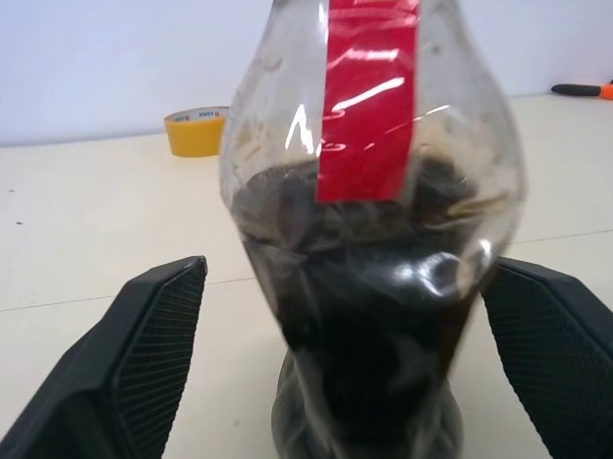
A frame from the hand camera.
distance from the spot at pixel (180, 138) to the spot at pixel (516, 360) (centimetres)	44.4
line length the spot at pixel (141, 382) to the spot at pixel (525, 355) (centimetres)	7.3
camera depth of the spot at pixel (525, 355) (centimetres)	7.8
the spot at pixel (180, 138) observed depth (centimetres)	45.9
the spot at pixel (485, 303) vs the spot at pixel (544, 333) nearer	spot at pixel (544, 333)
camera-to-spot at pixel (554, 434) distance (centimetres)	6.8
